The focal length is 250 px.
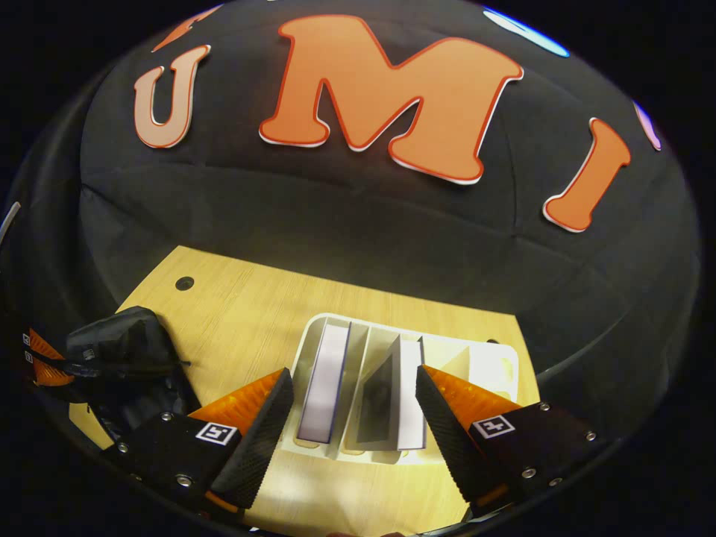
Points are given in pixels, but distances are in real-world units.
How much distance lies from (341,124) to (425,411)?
386 mm

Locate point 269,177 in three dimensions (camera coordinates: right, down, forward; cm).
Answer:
(-15.7, -18.7, 38.5)

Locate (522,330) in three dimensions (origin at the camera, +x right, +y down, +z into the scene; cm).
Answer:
(56.4, 23.3, 65.1)

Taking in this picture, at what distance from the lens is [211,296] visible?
0.502 m

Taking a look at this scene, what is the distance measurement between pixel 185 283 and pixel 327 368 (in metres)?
0.523

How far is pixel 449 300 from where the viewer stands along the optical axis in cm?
60.5

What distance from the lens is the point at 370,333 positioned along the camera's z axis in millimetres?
319

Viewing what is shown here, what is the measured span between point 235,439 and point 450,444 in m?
0.092

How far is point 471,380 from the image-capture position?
0.903 feet

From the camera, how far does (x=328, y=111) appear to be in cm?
27.7

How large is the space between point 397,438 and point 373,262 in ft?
1.367

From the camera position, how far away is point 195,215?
18.95 inches

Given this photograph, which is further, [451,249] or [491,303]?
[491,303]

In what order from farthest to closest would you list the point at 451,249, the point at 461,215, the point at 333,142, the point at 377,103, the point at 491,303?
1. the point at 491,303
2. the point at 451,249
3. the point at 461,215
4. the point at 333,142
5. the point at 377,103

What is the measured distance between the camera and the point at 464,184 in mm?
342

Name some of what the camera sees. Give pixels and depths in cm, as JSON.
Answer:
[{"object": "bookshelf", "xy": [403, 351], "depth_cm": 23.3}]

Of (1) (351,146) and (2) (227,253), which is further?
(2) (227,253)

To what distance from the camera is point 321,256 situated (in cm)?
54.2
